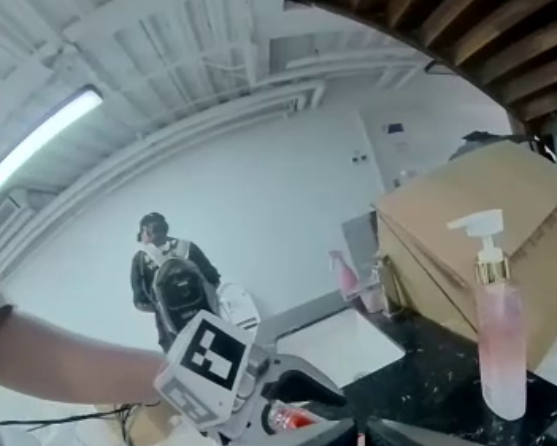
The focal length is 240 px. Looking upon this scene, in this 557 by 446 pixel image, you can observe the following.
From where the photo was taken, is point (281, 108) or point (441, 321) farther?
point (281, 108)

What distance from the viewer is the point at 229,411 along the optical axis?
0.167 metres

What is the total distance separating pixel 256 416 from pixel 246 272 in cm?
249.7

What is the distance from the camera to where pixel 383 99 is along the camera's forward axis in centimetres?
295.6

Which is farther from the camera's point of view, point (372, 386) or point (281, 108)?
point (281, 108)

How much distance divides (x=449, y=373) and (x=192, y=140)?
293.5 cm

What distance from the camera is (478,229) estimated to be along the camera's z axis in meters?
0.178

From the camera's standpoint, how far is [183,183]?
2739 mm

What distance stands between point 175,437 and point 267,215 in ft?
7.732

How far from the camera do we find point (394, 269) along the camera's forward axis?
0.571m

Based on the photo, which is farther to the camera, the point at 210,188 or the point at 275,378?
the point at 210,188

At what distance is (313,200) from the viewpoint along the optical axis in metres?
2.769

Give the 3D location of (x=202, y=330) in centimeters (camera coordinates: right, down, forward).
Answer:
(-7.3, 9.1, 20.8)

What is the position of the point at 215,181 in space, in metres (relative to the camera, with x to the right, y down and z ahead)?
(-0.676, -0.445, 2.752)

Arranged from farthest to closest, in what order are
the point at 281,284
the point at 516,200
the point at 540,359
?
the point at 281,284, the point at 516,200, the point at 540,359

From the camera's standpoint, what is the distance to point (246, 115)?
8.920 ft

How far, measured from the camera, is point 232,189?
2748 millimetres

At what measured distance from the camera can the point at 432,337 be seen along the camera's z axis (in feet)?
1.266

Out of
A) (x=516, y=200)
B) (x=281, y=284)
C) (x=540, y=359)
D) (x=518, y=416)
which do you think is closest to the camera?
(x=518, y=416)

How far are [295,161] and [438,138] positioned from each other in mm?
2030

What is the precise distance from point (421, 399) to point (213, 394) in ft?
0.985

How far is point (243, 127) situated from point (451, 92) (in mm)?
2943

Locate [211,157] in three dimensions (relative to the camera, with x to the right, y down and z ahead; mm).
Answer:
(-724, -705, 2783)
